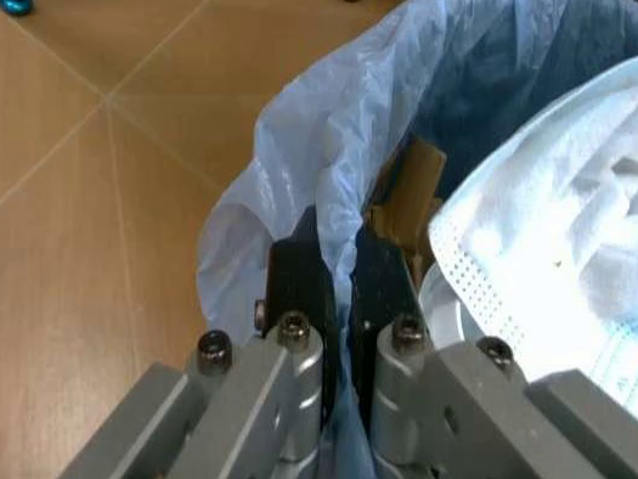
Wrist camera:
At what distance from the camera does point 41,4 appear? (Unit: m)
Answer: 0.395 meters.
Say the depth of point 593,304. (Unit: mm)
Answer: 126 millimeters.
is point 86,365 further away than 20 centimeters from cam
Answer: Yep.
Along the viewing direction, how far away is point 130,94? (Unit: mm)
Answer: 396 millimeters.
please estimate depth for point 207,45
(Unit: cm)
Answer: 46.6 centimeters.
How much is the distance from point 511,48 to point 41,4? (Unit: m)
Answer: 0.458 meters.
